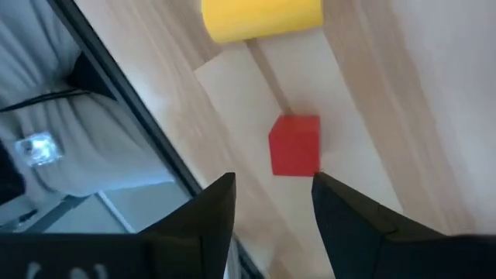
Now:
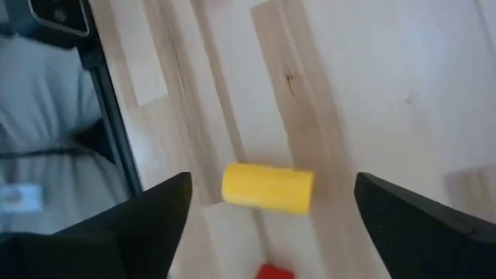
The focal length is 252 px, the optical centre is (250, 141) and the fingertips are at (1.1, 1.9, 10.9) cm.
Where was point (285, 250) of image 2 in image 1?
[301, 92]
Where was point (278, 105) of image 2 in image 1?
out of view
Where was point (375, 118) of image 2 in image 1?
out of view
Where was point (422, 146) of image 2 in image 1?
out of view
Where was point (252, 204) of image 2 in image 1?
[247, 36]
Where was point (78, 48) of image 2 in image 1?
out of view
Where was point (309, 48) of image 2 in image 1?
out of view
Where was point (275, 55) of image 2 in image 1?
out of view
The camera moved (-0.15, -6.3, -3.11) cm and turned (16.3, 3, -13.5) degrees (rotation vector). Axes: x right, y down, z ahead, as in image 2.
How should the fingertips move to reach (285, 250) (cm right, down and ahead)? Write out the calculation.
In image 1: (301, 92)
Lens distortion: small
With the camera's turn undone = (301, 92) rotated by (-16.3, -3, 13.5) degrees = (289, 175)
Shift in y = 175 − 250 = -75 px
Pixels from centre = 175 − 141 = 34 px
Depth = (focal length × move down − pixels from centre × move ahead) ÷ shift = (252 × (-6.3) − 34 × (-3.11)) ÷ (-75) = (-1587.6 − (-105.74)) ÷ (-75) = -1481.86 ÷ (-75) = 19.8 cm
Right of the camera = (x − centre x) × depth ÷ focal length = (285 − 250) × 19.8 ÷ 252 = 2.8 cm
Down from the camera = (y − centre y) × depth ÷ focal length = (250 − 141) × 19.8 ÷ 252 = 8.6 cm
From the fingertips = (right, down, depth) − fingertips = (2.8, 8.6, 19.8) − (1.1, 1.9, 10.9) = (1.7, 6.7, 8.9) cm
Between the fingers? no
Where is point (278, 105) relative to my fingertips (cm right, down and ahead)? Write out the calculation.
In image 1: out of view, so can't triangulate
Depth by eye ≈ 18.4 cm
Right of the camera = (x − centre x) × depth ÷ focal length = (278 − 250) × 18.4 ÷ 252 = 2.0 cm
Down from the camera = (y − centre y) × depth ÷ focal length = (105 − 141) × 18.4 ÷ 252 = -2.6 cm
From the fingertips = (right, down, depth) − fingertips = (2.0, -2.6, 18.4) − (1.1, 1.9, 10.9) = (0.9, -4.5, 7.5) cm
Between the fingers? no
